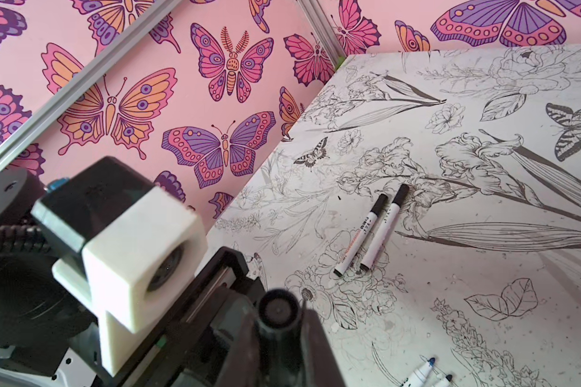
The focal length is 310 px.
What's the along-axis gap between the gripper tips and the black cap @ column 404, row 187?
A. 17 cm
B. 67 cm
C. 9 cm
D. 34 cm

D

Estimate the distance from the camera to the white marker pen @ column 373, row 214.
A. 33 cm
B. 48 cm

B

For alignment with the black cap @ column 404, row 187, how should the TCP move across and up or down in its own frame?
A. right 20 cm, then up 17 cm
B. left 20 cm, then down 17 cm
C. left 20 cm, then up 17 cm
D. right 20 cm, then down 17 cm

D

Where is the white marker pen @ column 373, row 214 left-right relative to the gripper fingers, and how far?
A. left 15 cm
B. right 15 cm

B

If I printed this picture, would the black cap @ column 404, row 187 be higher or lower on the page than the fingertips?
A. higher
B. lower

A

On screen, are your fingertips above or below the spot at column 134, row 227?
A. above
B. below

B

